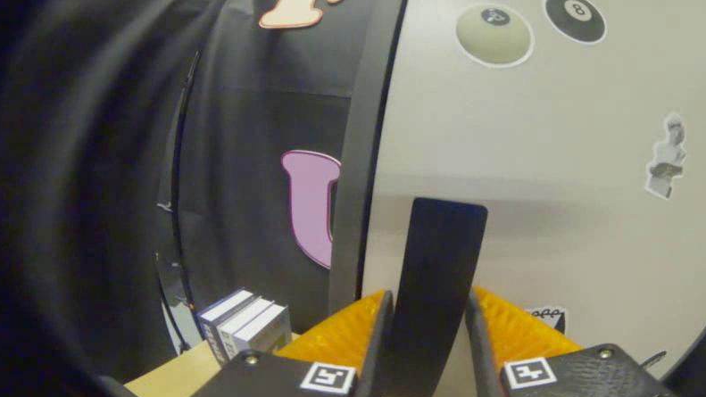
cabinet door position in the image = (565, 201)
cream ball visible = True
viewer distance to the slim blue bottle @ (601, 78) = Slim blue bottle not found
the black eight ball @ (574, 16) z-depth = 9.8 centimetres
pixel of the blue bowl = Not in this picture
